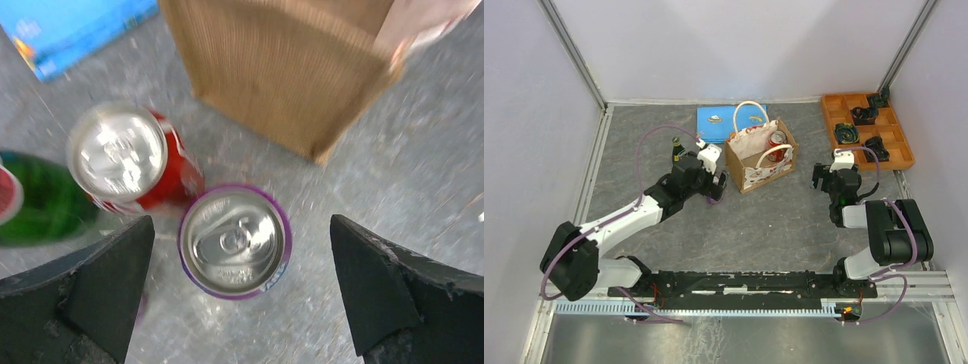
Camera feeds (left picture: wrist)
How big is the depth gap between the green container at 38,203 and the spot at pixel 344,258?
Just about 6.9 cm.
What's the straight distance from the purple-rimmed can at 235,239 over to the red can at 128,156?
About 7.3 cm, straight-line.
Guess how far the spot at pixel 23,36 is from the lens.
About 28.5 cm.
